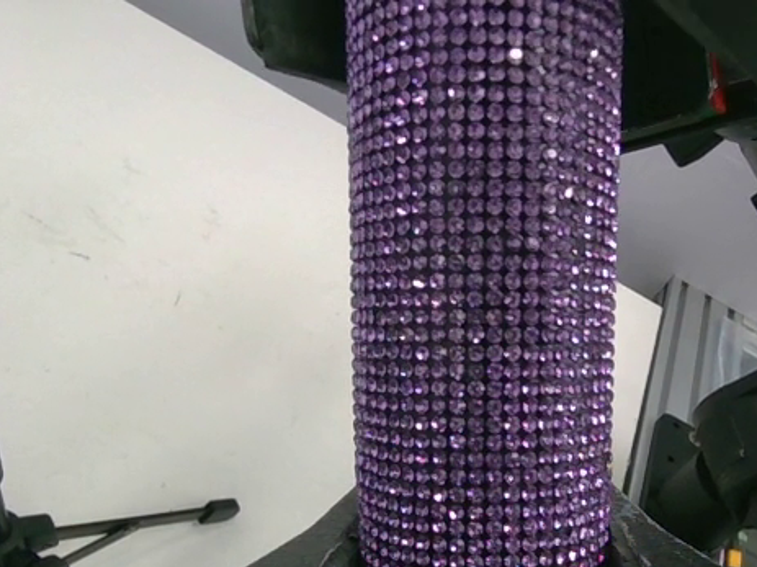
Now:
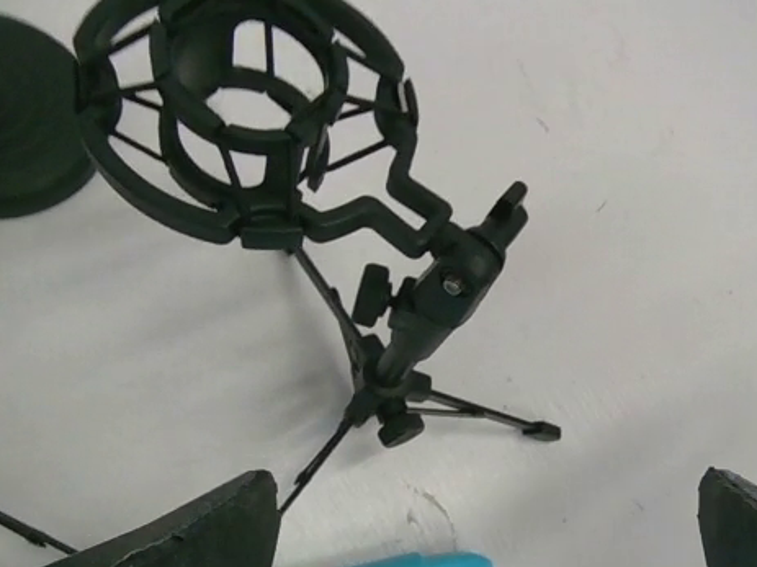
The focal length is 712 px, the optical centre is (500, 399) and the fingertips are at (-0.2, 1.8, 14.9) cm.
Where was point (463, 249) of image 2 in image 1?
out of view
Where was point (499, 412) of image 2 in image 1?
[157, 514]
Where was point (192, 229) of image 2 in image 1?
out of view
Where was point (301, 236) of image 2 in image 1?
out of view
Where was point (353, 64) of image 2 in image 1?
out of view
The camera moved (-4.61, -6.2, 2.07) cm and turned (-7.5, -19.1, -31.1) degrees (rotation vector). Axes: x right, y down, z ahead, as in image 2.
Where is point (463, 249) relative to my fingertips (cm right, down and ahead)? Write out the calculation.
Same point in image 1: out of view, so can't triangulate
Estimated depth ~ 20.3 cm
Right of the camera = (x - centre x) * depth / focal length = (463 - 500) * 20.3 / 712 = -1.1 cm
Down from the camera = (y - centre y) * depth / focal length = (249 - 399) * 20.3 / 712 = -4.3 cm
Offset = (right, down, depth) - fingertips = (-1.1, -4.3, 20.3) - (-0.2, 1.8, 14.9) = (-0.9, -6.1, 5.4) cm
Is that point where the fingertips would close? no
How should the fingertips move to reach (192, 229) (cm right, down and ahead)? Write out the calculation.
Same point in image 1: out of view, so can't triangulate
Estimated depth ~ 19.3 cm
Right of the camera = (x - centre x) * depth / focal length = (192 - 500) * 19.3 / 712 = -8.3 cm
Down from the camera = (y - centre y) * depth / focal length = (229 - 399) * 19.3 / 712 = -4.6 cm
Offset = (right, down, depth) - fingertips = (-8.3, -4.6, 19.3) - (-0.2, 1.8, 14.9) = (-8.1, -6.4, 4.4) cm
Is that point where the fingertips would close? no
